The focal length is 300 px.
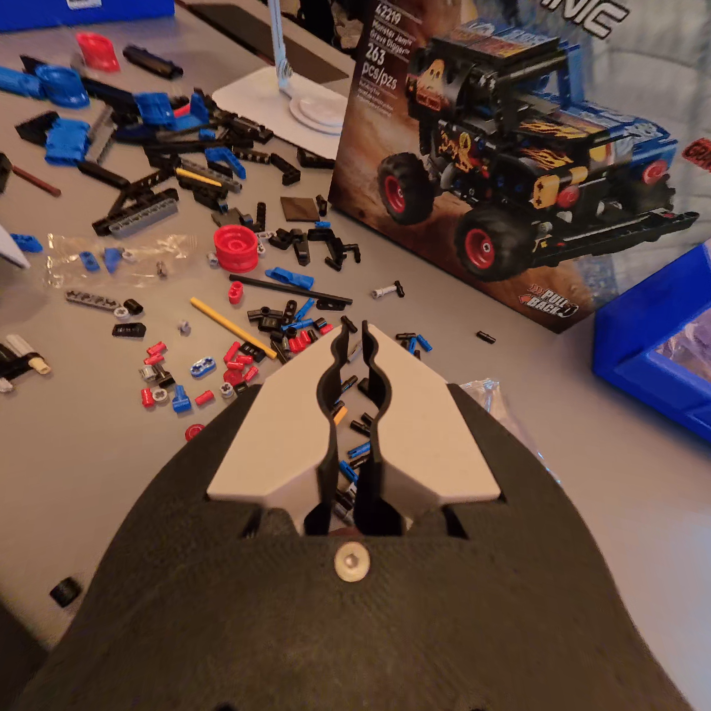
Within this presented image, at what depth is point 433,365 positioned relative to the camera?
0.773 feet

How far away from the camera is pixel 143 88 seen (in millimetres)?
324

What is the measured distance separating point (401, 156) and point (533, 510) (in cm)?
25.8

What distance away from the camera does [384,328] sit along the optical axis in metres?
0.243

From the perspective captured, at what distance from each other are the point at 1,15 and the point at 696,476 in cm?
77.5

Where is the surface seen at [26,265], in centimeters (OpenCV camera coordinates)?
(-19.1, -5.2, 17.3)

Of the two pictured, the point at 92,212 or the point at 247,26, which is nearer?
the point at 92,212

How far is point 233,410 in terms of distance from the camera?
0.276 feet

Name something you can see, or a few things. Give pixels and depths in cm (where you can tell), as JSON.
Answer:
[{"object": "yellow axle", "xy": [230, 327], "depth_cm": 20.4}, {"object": "blue bin", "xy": [661, 346]}]

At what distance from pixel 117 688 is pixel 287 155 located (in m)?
0.396

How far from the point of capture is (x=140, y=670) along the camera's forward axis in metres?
0.039

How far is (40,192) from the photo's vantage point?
0.224m

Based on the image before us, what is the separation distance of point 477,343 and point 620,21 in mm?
193

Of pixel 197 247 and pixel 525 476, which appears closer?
pixel 525 476

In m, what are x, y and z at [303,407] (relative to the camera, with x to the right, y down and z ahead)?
(-0.015, 0.015, 0.085)

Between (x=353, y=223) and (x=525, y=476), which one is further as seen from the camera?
(x=353, y=223)

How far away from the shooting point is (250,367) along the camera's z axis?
19.7 centimetres

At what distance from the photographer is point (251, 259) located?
0.230 meters
